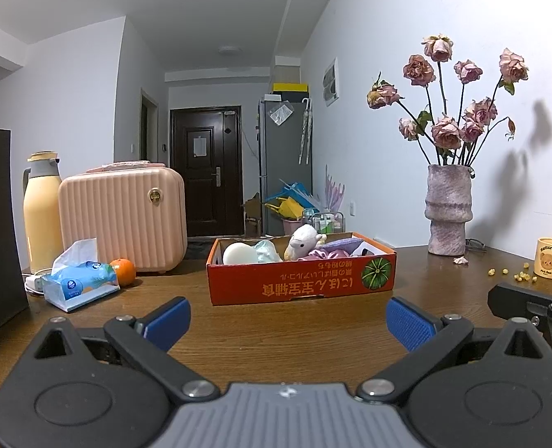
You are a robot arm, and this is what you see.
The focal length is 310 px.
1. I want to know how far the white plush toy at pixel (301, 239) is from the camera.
approximately 60.2 cm
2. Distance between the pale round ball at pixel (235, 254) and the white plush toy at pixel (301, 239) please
approximately 13.6 cm
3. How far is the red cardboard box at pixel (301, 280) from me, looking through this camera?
approximately 50.2 cm
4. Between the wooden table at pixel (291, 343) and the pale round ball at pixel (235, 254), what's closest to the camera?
the wooden table
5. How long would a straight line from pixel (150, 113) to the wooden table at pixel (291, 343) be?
approximately 440.4 cm
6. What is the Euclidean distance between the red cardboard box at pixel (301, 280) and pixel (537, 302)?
approximately 41.1 cm
